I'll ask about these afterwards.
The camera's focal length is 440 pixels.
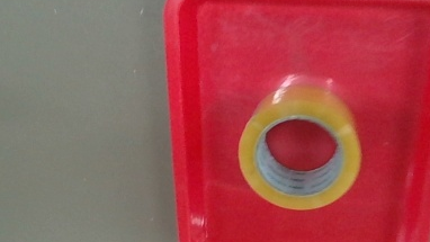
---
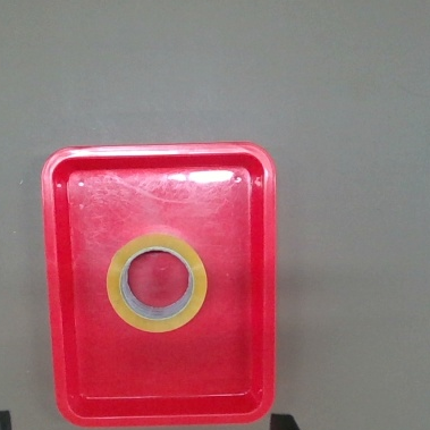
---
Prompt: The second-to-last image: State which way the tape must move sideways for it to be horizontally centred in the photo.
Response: left

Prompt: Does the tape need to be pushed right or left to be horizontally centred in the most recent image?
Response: right

